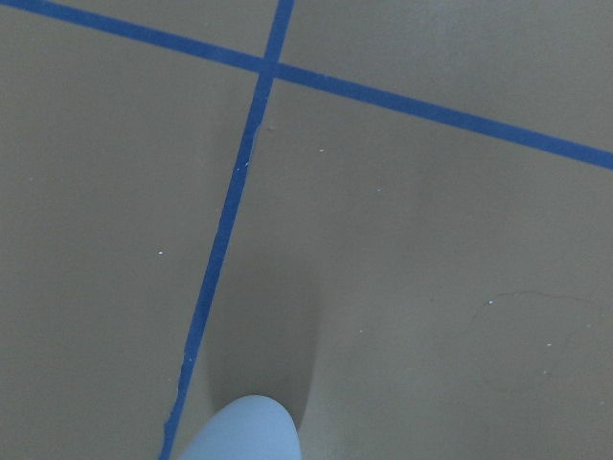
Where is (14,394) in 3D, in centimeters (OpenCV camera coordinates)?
(-21.3, 12.1, 32.0)

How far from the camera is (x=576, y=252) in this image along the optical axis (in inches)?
11.22

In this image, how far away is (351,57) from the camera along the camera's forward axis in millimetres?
285

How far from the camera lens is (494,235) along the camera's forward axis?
11.32 inches

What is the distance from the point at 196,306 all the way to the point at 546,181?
24.5cm

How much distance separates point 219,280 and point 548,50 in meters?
0.259

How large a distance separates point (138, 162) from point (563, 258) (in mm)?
288

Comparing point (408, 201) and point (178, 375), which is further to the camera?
point (178, 375)

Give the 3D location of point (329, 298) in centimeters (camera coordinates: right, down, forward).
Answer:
(1.6, 4.7, 29.8)

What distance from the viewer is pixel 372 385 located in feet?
0.986

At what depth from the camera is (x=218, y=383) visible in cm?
30.8

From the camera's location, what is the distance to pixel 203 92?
0.293m

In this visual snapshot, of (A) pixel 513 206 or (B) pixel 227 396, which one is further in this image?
(B) pixel 227 396

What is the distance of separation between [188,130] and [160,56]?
0.052m

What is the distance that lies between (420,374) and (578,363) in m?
0.103

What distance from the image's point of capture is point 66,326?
0.313 metres

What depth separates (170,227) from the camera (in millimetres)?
302

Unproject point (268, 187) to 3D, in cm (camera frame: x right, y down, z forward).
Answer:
(-2.5, -2.7, 29.5)

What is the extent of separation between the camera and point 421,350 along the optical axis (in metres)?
0.296
